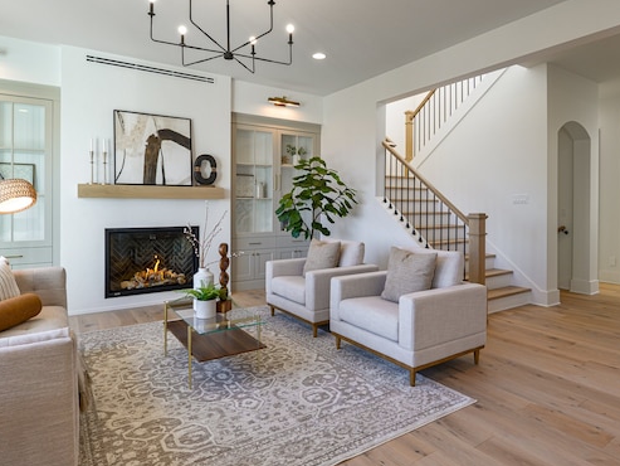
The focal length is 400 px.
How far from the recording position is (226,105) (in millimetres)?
5535

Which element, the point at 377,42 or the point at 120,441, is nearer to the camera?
the point at 120,441

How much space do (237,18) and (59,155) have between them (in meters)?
2.66

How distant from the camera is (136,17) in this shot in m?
3.78

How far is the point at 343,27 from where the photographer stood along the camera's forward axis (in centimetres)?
387

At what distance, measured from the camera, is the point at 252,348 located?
9.79 feet

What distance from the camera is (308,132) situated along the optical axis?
652cm

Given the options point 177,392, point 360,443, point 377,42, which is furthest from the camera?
point 377,42

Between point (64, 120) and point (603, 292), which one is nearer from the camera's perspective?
point (64, 120)

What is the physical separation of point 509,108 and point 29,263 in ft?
20.3

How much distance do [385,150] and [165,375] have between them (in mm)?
3978

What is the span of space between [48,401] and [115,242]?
3586mm

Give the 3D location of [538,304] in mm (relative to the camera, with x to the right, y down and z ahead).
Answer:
(2899, 893, 5006)

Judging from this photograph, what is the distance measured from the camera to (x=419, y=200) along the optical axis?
251 inches

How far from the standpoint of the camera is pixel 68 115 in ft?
15.2

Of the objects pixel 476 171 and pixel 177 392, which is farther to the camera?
pixel 476 171

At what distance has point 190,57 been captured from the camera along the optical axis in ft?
16.1

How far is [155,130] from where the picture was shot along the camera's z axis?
16.7 feet

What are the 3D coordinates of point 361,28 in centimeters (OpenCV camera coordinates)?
(51, -203, 388)

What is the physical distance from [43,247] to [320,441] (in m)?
4.11

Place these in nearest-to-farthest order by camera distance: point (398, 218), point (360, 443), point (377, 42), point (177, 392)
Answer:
1. point (360, 443)
2. point (177, 392)
3. point (377, 42)
4. point (398, 218)

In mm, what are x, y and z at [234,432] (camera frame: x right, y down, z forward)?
(-413, 1105, 2358)

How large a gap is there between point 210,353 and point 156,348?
1021mm
